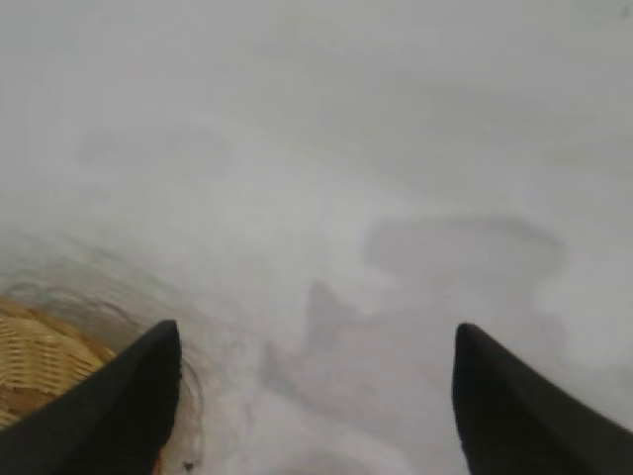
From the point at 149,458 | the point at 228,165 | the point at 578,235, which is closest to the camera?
the point at 149,458

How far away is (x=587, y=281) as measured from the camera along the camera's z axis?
0.738 ft

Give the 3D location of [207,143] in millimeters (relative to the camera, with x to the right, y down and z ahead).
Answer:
(-64, -48, 291)

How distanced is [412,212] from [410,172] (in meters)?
0.020

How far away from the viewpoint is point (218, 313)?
10.68 inches

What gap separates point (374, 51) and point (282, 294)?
5.41 inches

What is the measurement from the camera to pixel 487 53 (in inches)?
10.02

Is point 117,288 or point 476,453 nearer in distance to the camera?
point 476,453

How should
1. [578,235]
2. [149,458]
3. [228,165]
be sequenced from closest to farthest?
[149,458]
[578,235]
[228,165]

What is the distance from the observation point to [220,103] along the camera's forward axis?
293 millimetres

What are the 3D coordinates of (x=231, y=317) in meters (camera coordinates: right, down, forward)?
(-0.046, 0.048, 0.269)

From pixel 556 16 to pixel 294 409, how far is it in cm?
23.0

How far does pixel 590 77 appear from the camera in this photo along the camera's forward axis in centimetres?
23.9

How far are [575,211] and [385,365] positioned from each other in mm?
112

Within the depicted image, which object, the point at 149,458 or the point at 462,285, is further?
the point at 462,285

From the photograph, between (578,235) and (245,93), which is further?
(245,93)

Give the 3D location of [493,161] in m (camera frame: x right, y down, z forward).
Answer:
(0.083, -0.031, 0.245)

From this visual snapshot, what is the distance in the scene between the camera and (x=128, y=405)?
91 mm

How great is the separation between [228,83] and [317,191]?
0.283 ft

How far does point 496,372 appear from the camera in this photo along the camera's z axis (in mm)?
97

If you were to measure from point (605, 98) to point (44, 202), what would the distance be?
0.314 m

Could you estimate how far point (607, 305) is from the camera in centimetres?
22.1

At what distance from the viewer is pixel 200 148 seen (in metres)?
0.291
